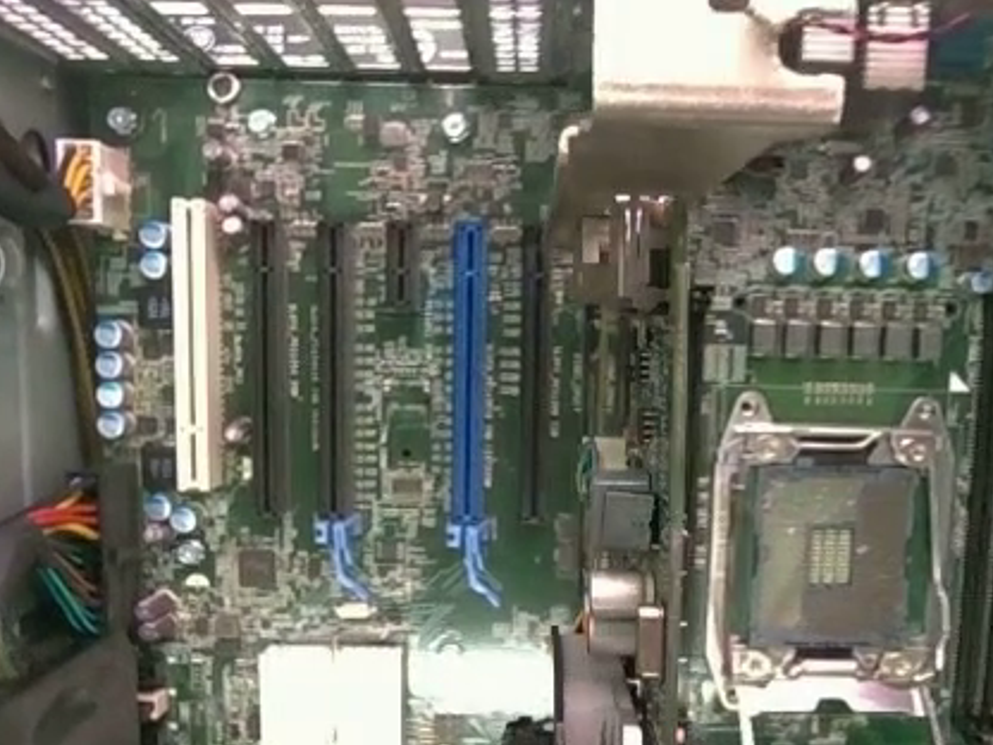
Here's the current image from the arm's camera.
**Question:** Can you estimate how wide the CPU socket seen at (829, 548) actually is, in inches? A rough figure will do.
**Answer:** approximately 3 inches

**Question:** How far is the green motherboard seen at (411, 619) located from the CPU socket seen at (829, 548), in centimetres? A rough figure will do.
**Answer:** approximately 13 centimetres

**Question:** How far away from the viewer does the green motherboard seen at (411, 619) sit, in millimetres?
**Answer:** approximately 298 millimetres

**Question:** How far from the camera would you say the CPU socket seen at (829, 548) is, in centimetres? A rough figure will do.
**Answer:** approximately 30 centimetres

